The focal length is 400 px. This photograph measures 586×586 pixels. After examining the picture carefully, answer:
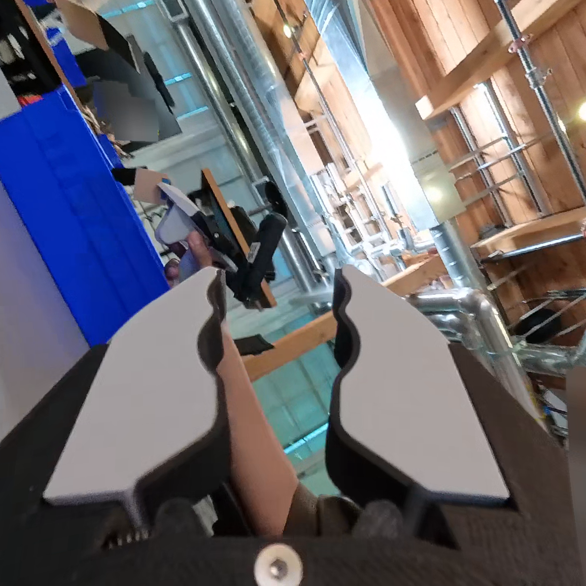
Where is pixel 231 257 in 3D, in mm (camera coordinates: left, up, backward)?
(80, 44, -513)

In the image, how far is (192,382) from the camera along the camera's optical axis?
0.082 m

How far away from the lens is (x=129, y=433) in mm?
70

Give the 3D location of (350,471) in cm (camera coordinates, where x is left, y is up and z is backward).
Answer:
(-1.0, -3.3, -7.2)

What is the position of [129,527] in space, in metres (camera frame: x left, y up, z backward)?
(0.026, -0.038, -0.062)

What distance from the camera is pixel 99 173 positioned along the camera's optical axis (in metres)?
0.416

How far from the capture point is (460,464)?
6.7 cm

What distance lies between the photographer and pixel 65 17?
2.324 metres

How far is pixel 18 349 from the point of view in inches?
10.28

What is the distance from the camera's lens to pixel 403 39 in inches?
138.28

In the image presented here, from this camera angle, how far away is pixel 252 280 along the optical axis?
0.541 meters

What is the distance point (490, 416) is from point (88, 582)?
0.070 metres

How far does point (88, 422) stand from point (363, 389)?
2.10 inches

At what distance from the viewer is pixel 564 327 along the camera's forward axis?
3256mm
